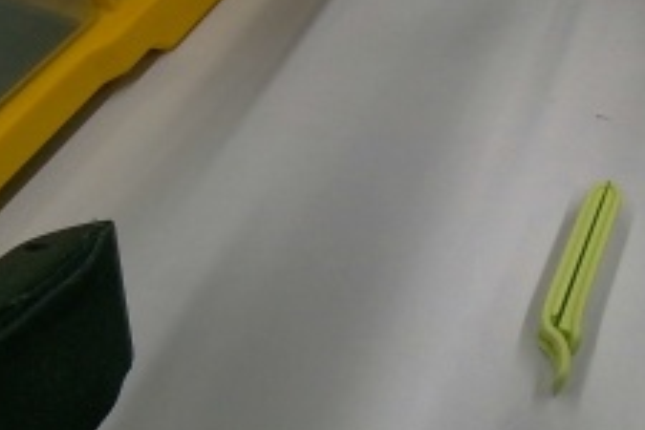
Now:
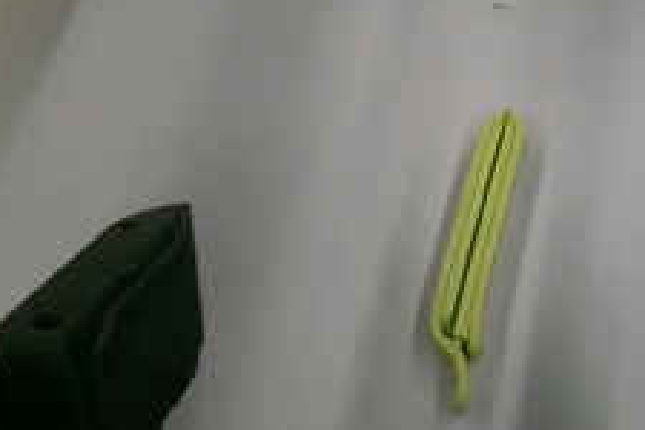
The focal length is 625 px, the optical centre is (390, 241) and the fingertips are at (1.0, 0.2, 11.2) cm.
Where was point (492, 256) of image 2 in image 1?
[591, 279]
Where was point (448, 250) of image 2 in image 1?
[558, 271]
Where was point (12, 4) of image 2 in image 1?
[229, 67]
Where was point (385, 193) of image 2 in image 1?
[506, 230]
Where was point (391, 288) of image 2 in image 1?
[505, 297]
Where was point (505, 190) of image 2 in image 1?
[604, 235]
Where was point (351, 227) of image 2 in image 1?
[477, 250]
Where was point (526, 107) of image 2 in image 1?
[622, 182]
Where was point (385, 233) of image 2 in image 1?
[504, 257]
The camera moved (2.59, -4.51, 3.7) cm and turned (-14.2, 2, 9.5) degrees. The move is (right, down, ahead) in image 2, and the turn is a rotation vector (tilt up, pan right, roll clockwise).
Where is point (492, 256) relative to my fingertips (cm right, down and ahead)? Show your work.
Match in image 1: (591, 279)
Lens distortion: small
Corrected for the turn = (591, 279) rotated by (14.2, -2, -9.5) degrees = (562, 91)
Parallax in y = 91 - 256 = -165 px
Pixels from centre = 91 - 241 = -150 px
Depth = (focal length × move down - pixels from centre × move ahead) / parallax = (625 × (-4.51) - (-150) × 3.7) / (-165) = (-2818.75 - (-555)) / (-165) = -2263.75 / (-165) = 13.7 cm
Right of the camera = (x - centre x) × depth / focal length = (492 - 390) × 13.7 / 625 = 2.2 cm
Down from the camera = (y - centre y) × depth / focal length = (256 - 241) × 13.7 / 625 = 0.3 cm
From the fingertips = (right, down, depth) - fingertips = (2.2, 0.3, 13.7) - (1.0, 0.2, 11.2) = (1.2, 0.1, 2.5) cm
Between the fingers? no
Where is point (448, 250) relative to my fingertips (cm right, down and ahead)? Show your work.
Match in image 1: (558, 271)
Lens distortion: small
Corrected for the turn = (558, 271) rotated by (14.2, -2, -9.5) degrees = (528, 88)
Parallax in y = 88 - 250 = -162 px
Pixels from centre = 88 - 241 = -153 px
Depth = (focal length × move down - pixels from centre × move ahead) / parallax = (625 × (-4.51) - (-153) × 3.7) / (-162) = (-2818.75 - (-566.1)) / (-162) = -2252.65 / (-162) = 13.9 cm
Right of the camera = (x - centre x) × depth / focal length = (448 - 390) × 13.9 / 625 = 1.3 cm
Down from the camera = (y - centre y) × depth / focal length = (250 - 241) × 13.9 / 625 = 0.2 cm
From the fingertips = (right, down, depth) - fingertips = (1.3, 0.2, 13.9) - (1.0, 0.2, 11.2) = (0.3, 0.0, 2.7) cm
Between the fingers? no
